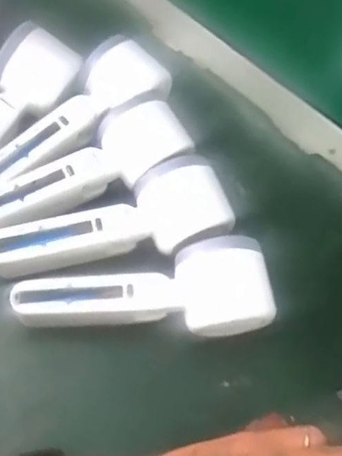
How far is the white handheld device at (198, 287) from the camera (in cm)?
37.2
